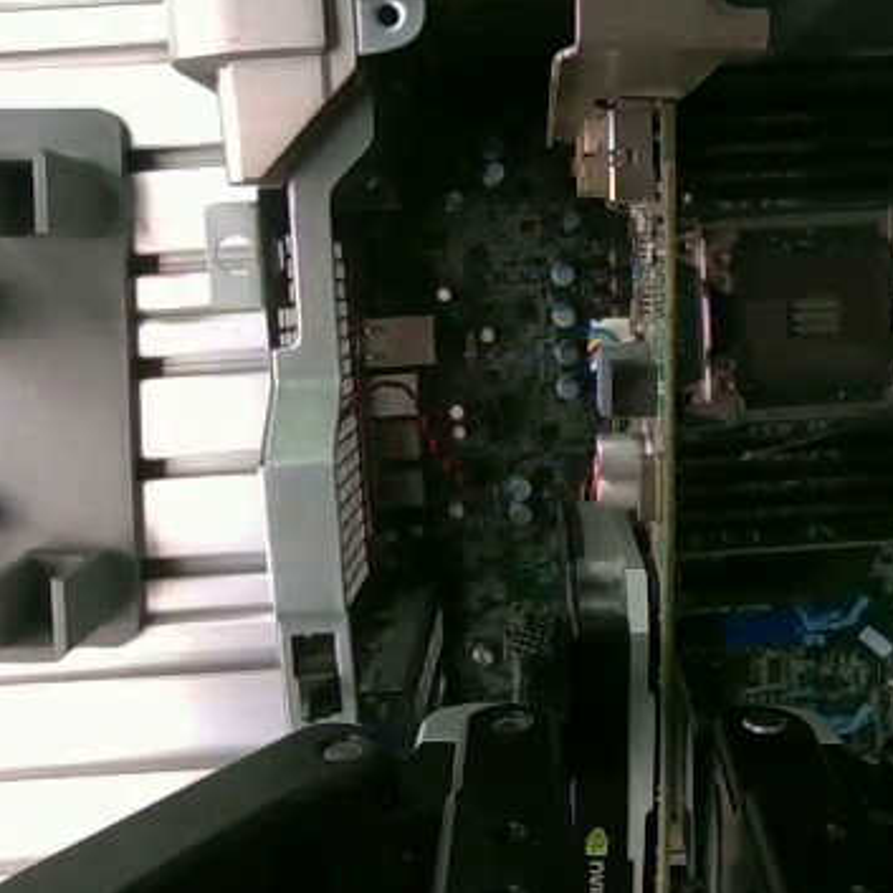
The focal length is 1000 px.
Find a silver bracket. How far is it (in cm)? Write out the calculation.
Location: (264, 16)
Edges: (170, 53), (354, 42)
Apparent size = √((354 − 170)² + (53 − 42)²) = 184 px
Physical size ≈ 4.1 cm
Depth = focal length × physical size / apparent size = 1000 × 4.1 / 184 = 22.3 cm
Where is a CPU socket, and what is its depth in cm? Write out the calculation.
Location: (808, 299)
Edges: (804, 216), (811, 418)
Apparent size = √((811 − 804)² + (418 − 216)²) = 202 px
Physical size ≈ 7.5 cm
Depth = focal length × physical size / apparent size = 1000 × 7.5 / 202 = 37.1 cm
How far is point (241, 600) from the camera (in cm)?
39.1
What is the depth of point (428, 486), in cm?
36.3
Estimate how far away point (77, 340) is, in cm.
37.9
